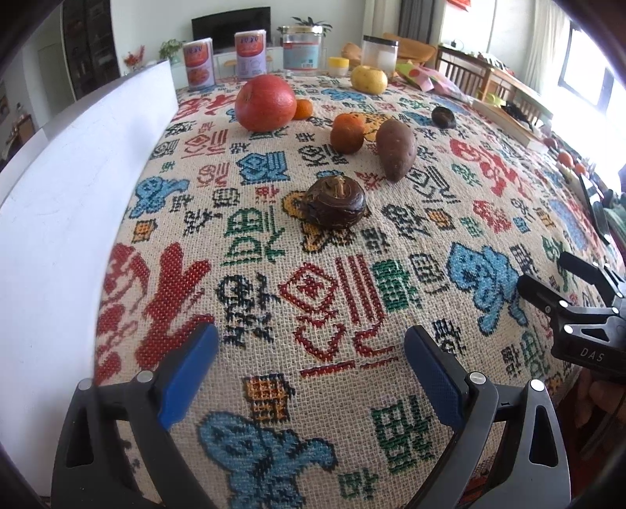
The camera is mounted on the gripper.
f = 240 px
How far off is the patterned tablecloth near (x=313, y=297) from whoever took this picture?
0.126 meters.

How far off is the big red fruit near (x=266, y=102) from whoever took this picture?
0.191 meters.

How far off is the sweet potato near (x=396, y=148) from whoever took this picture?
0.173 meters.

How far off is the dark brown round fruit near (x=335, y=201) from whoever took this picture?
0.138 meters.

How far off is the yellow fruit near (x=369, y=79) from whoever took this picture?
0.319 meters.

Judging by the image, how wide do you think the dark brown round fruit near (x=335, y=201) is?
0.042 meters.

